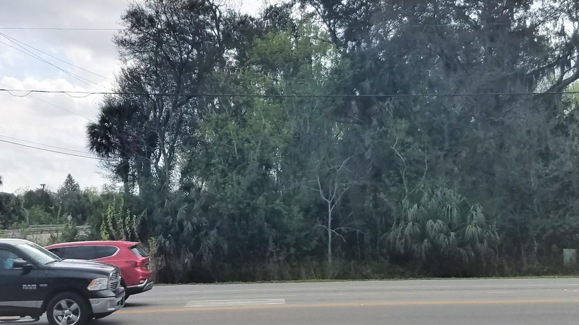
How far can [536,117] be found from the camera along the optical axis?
38938 mm

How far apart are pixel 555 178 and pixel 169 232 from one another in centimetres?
1764

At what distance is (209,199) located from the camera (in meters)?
39.2

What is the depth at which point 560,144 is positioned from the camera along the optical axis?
3861 cm

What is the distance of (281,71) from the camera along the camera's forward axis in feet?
139

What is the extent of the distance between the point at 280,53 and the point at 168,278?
12578mm

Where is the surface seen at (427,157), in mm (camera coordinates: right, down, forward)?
(6304, -241, 39044)

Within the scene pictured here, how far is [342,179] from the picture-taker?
39450mm

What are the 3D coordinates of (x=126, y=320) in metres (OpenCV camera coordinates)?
(-3.42, 3.32, 17.75)

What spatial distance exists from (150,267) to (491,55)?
18.7 metres

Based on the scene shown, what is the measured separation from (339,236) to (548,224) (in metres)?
9.26

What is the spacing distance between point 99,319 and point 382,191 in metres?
23.0

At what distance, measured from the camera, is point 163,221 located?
129 feet

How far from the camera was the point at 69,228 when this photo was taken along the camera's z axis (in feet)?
138

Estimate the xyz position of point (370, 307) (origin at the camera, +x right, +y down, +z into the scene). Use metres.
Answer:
(1.82, 3.28, 19.23)

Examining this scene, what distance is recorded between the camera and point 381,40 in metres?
41.6

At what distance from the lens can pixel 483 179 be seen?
3901 cm

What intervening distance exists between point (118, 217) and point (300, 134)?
9437mm
